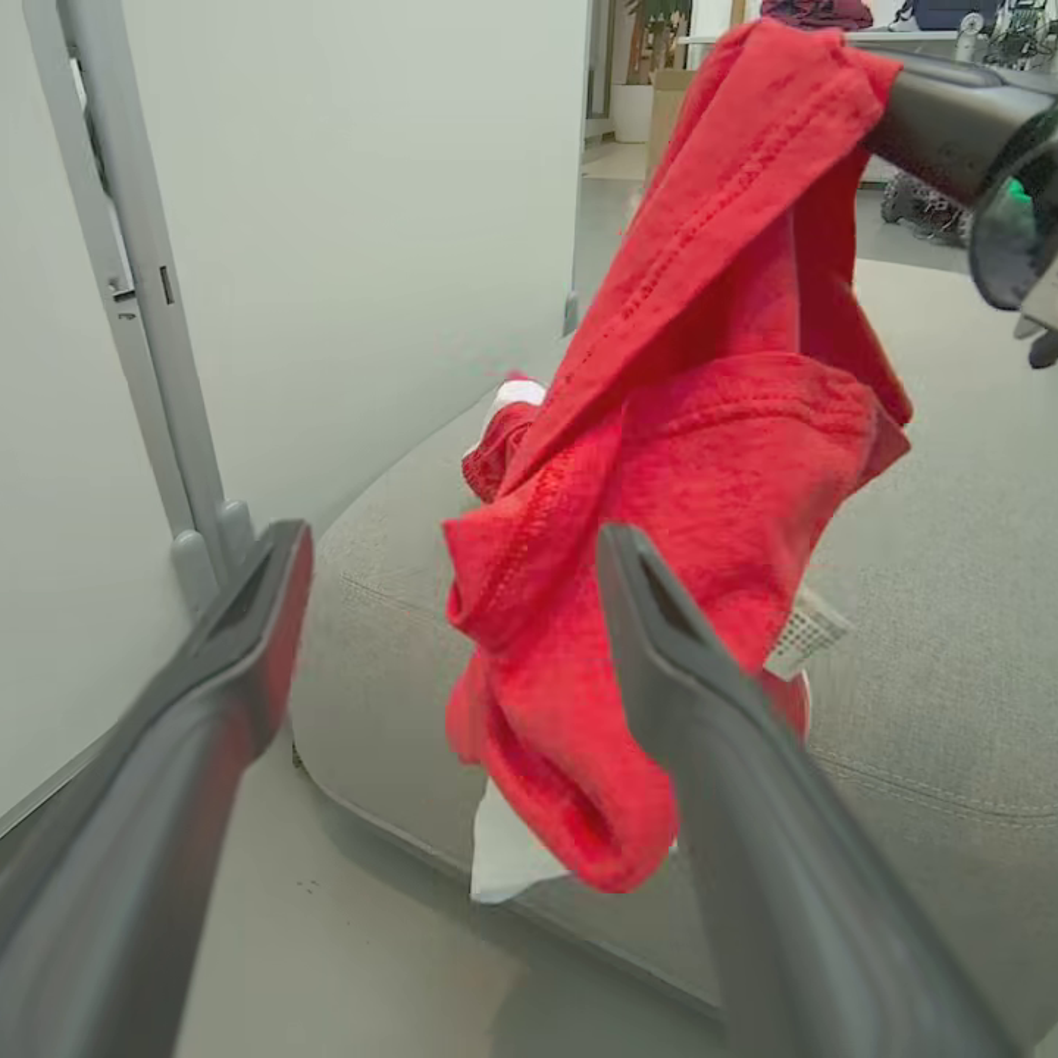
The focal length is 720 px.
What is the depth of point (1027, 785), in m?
0.360
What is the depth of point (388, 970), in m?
0.614
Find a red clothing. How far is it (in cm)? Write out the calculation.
Location: (710, 428)
Opposite edges: (562, 367), (824, 523)
Apparent span = √((824 − 562)² + (523 − 367)²) = 305 px
Actual span ≈ 8.9 cm
Depth = focal length × actual span / apparent span = 720 × 8.9 / 305 = 21.0 cm
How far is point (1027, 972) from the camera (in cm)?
35.9
